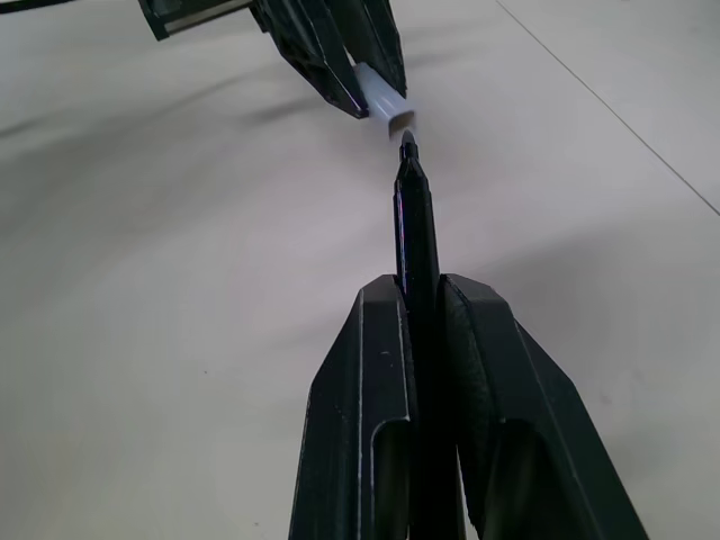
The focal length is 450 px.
i need the depth for the spot at pixel (388,367)
(in millimeters) 64
The spot at pixel (246,122) is it farther from camera than the marker at (417,242)? Yes.
What's the camera's distance to the spot at pixel (519,54), in millimeters? 317
